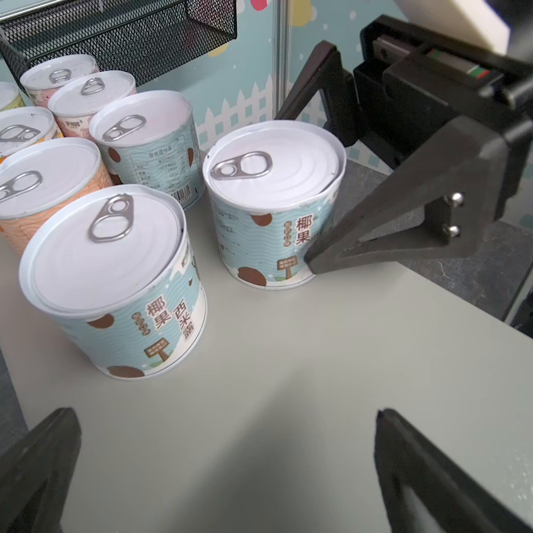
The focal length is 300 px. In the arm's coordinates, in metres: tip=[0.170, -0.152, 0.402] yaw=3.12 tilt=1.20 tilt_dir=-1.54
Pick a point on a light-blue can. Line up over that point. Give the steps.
Light-blue can: pixel (142, 128)
Spot straight below the gripper: (235, 460)
Offset right in the picture ≈ -0.053 m
Offset up in the picture ≈ 0.174 m
Picture right, in the arm's axes = (cos(yaw), sin(yaw)) = (cos(3.12), sin(3.12)) = (-1.000, 0.022)
Picture up, in the arm's axes = (-sin(yaw), cos(yaw)) = (-0.022, -1.000)
Move = offset right · picture right + offset up · picture up = -0.053 · (-1.000, 0.022) + 0.174 · (-0.022, -1.000) = (0.049, -0.175) m
Target = tip + move = (0.170, -0.152) + (0.049, -0.175) = (0.219, -0.327) m
Distance to move = √(0.049² + (-0.175)²) = 0.182 m
Already lined up (within 0.02 m)? 0.182 ≥ 0.02, so no
